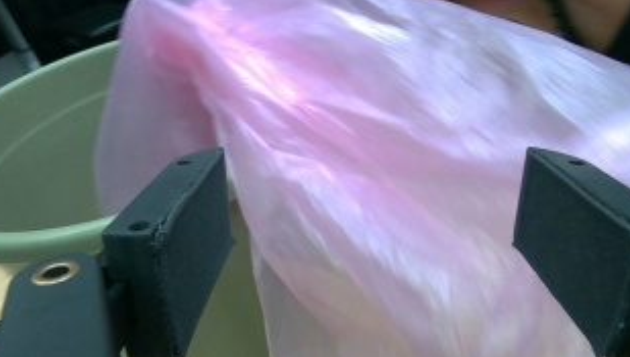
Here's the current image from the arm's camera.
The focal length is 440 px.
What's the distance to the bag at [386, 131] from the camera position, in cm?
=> 12.1 cm
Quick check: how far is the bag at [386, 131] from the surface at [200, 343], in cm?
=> 17.6 cm
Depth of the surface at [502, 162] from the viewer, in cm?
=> 11.8 cm
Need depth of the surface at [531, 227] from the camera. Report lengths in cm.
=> 9.3 cm
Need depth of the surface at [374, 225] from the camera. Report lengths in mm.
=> 108 mm
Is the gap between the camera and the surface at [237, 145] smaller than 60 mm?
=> no
